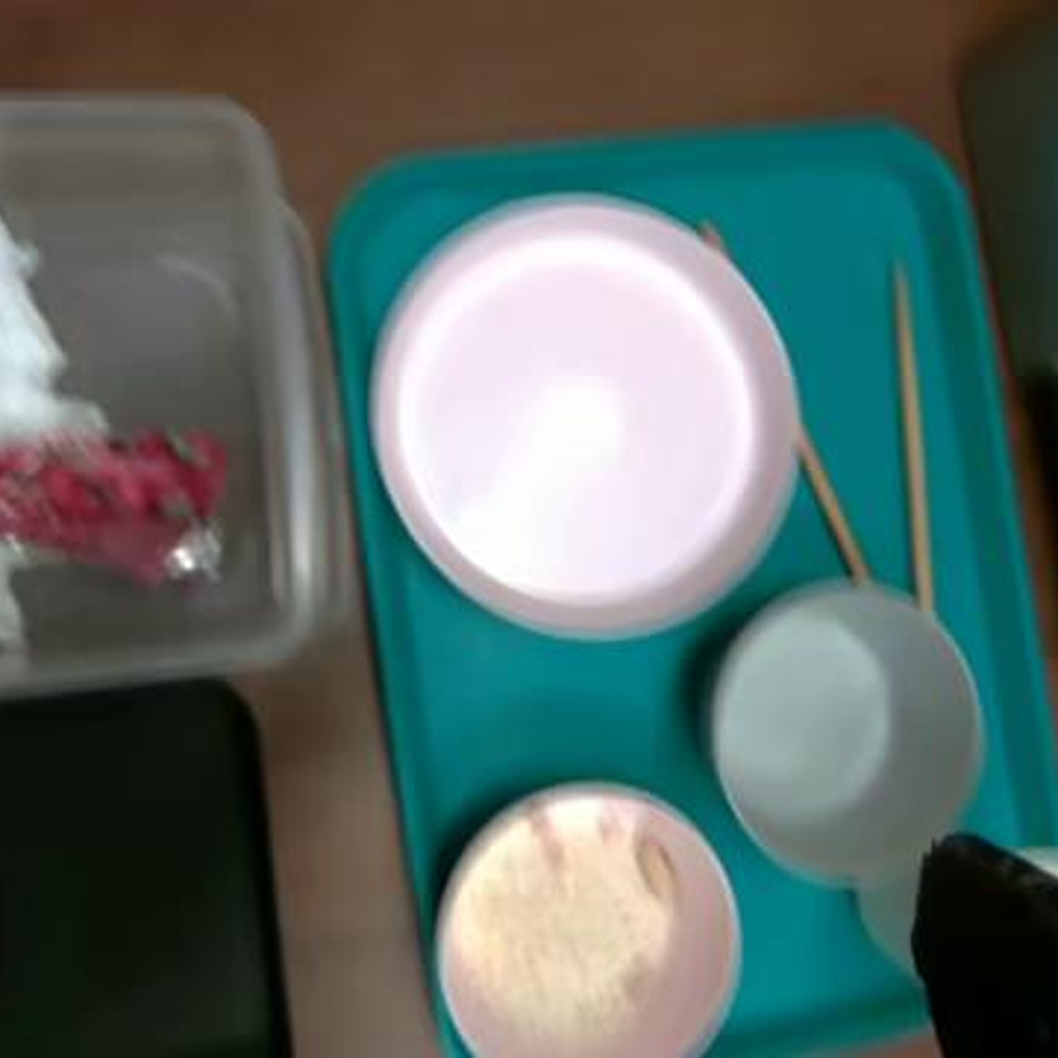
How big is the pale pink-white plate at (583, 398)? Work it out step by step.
Real size: about 18.8 cm
Edges: (584, 198), (584, 636)
Size in pixels = 636 - 198 = 438 px
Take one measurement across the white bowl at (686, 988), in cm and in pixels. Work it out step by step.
Real size: about 12.0 cm
Edges: (439, 921), (736, 921)
Size in pixels = 736 - 439 = 297 px
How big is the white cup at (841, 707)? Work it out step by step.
Real size: about 12.0 cm
Edges: (822, 590), (870, 877)
Size in pixels = sqrt((870 - 822)^2 + (877 - 590)^2) = 291 px
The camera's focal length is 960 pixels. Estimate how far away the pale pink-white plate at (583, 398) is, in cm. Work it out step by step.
Depth = focal length * real size / size in pixels = 960 * 18.8 / 438 = 41.2 cm
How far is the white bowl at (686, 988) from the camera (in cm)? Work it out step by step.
Depth = focal length * real size / size in pixels = 960 * 12.0 / 297 = 38.8 cm
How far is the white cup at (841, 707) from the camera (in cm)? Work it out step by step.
Depth = focal length * real size / size in pixels = 960 * 12.0 / 291 = 39.6 cm
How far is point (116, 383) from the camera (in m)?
0.395
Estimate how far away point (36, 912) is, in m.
0.379
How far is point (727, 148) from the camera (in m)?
0.436
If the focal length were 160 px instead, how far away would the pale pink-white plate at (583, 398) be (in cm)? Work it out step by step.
Depth = focal length * real size / size in pixels = 160 * 18.8 / 438 = 6.9 cm
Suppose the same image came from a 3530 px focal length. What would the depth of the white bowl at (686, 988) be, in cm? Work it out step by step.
Depth = focal length * real size / size in pixels = 3530 * 12.0 / 297 = 142.6 cm
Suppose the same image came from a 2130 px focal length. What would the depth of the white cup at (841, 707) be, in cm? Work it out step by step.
Depth = focal length * real size / size in pixels = 2130 * 12.0 / 291 = 87.8 cm
